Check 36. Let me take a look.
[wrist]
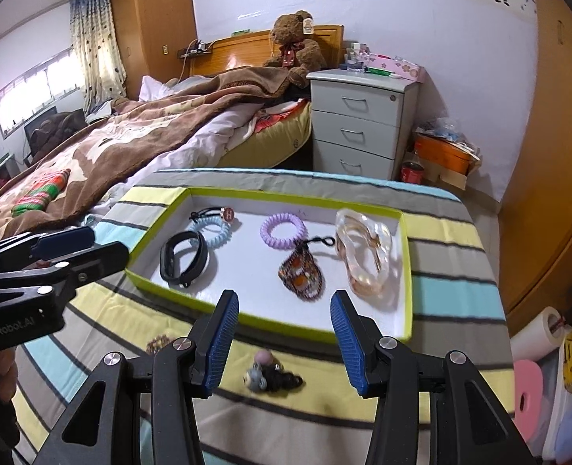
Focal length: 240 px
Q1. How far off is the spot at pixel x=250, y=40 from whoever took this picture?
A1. 1.286 m

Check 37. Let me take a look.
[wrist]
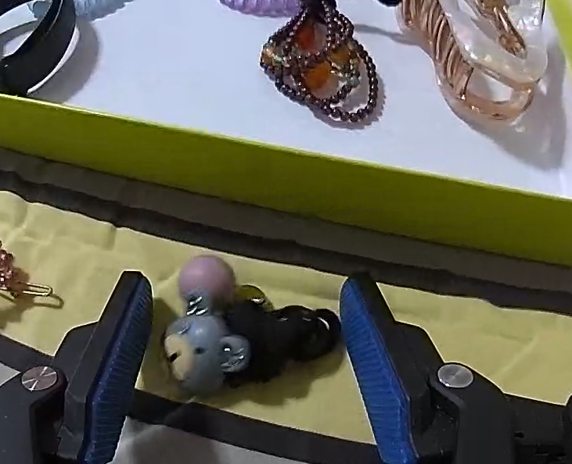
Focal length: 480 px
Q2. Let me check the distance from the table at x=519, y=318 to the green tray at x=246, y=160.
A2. 0.090 m

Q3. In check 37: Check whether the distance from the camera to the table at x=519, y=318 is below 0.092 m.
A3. no

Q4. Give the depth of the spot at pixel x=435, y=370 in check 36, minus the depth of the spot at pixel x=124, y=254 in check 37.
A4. -0.070 m

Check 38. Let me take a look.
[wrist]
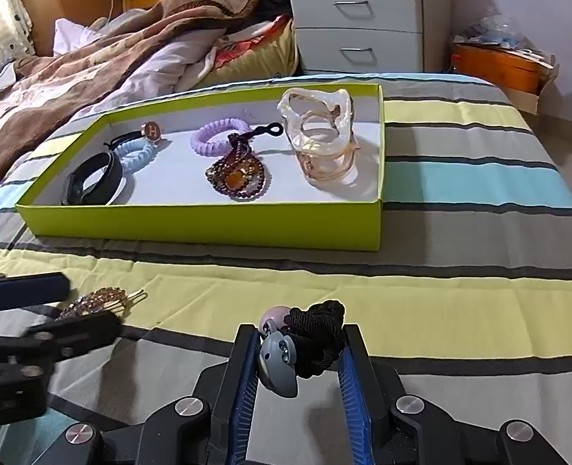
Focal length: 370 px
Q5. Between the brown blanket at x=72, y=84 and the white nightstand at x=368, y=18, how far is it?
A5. 0.891 m

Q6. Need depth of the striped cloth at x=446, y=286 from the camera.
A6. 0.163 m

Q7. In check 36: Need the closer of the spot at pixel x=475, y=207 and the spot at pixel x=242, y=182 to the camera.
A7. the spot at pixel x=242, y=182

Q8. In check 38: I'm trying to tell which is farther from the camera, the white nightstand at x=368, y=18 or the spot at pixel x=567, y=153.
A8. the spot at pixel x=567, y=153

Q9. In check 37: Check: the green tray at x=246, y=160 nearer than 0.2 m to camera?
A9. yes

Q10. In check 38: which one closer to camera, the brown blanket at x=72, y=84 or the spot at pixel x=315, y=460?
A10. the spot at pixel x=315, y=460

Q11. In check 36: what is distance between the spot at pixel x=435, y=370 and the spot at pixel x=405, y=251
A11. 0.168 m

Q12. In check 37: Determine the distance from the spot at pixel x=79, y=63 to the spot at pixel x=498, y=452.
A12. 0.185 m

